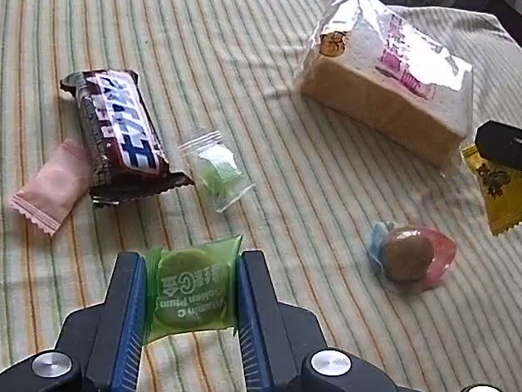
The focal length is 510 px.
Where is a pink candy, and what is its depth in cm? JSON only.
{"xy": [56, 186], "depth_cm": 19.8}
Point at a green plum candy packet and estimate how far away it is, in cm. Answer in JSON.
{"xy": [190, 298], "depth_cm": 11.4}
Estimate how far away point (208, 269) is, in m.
0.118
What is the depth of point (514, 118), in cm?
35.7
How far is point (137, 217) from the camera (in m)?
0.206
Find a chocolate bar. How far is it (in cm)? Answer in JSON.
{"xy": [122, 136], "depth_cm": 20.6}
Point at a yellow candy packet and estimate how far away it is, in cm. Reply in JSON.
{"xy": [505, 198], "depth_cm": 20.3}
